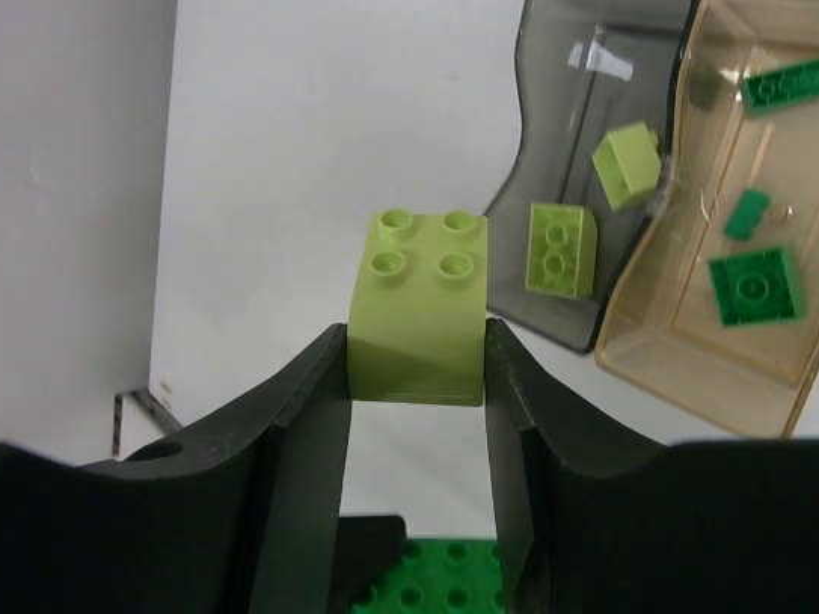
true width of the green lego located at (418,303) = 3cm
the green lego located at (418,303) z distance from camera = 14cm
